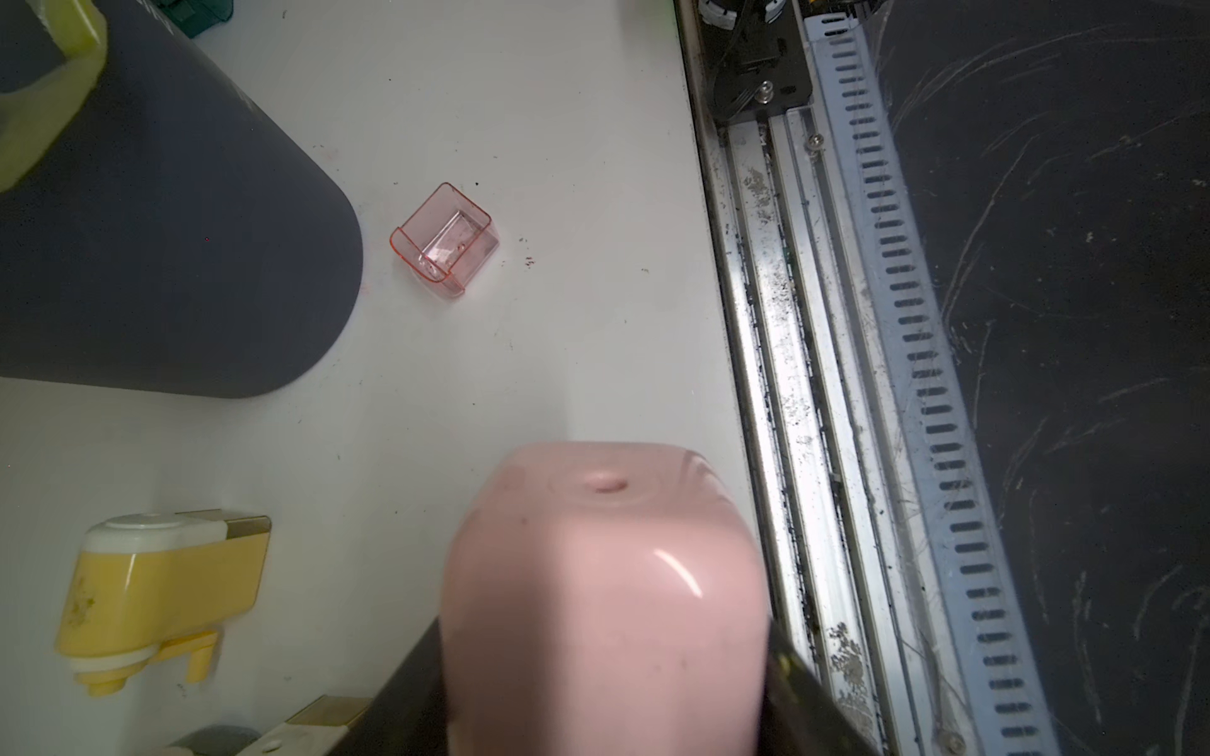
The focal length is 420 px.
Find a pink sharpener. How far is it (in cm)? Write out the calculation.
Position in the image: (603, 603)
Opposite edges: (441, 599), (767, 599)
Apparent span = 767 - 441 = 326 px
True span ≈ 5.1 cm
Distance = focal length · true span / apparent span = 420 · 5.1 / 326 = 6.6 cm
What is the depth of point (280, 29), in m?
0.392
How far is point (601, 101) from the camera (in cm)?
33.7
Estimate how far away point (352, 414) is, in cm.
31.4
